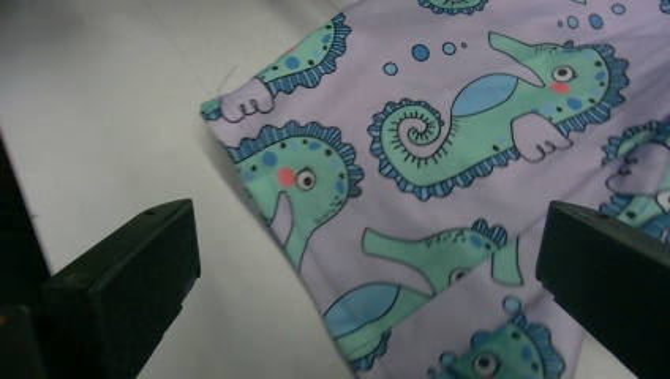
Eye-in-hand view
1. Order point <84, 324> and point <454, 112> by distance to the camera: which is closest?
point <84, 324>
2. So how far away from us is point <141, 255> in this picture? I need it in metres. Just the number.
0.067
3. Please estimate how far point <84, 324> lies from point <359, 310>. I need it in metres. Just the number.
0.101
4. What's the distance to point <536, 56> from the camera position? I need it in metres. Just the number.
0.162
5. So which is further, point <158, 166> or point <359, 310>?
point <158, 166>
6. how far away is point <536, 56> from point <141, 255>
I need it in metres. Just the number.
0.181
